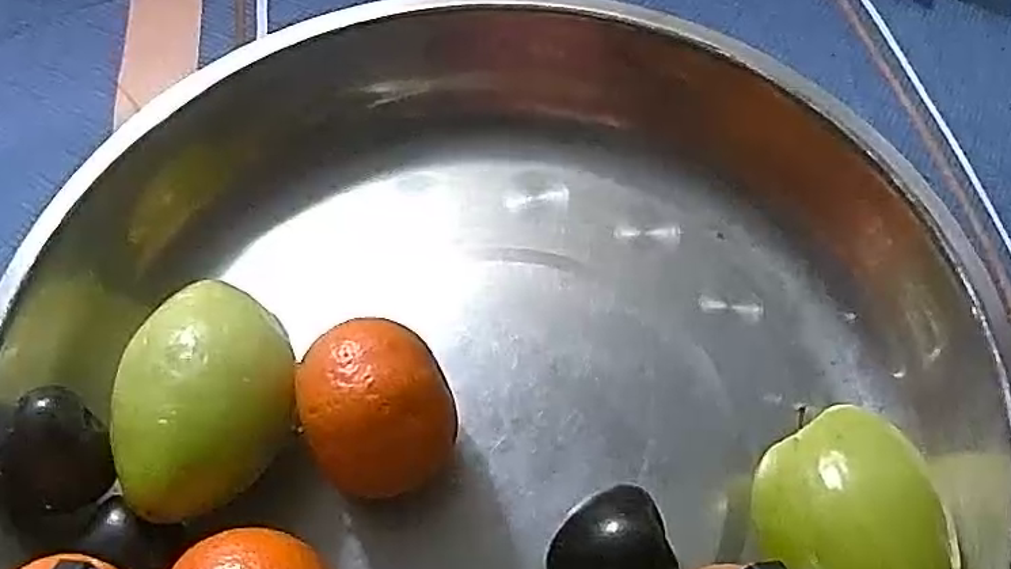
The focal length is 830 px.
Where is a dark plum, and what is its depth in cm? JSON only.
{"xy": [609, 556], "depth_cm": 15.1}
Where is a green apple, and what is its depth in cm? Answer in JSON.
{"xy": [856, 528], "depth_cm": 13.5}
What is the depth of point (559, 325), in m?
0.197
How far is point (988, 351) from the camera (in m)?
0.150
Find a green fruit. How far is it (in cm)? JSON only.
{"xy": [202, 397], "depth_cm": 15.9}
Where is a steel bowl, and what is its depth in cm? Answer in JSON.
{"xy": [691, 50], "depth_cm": 19.0}
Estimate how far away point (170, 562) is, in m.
0.162
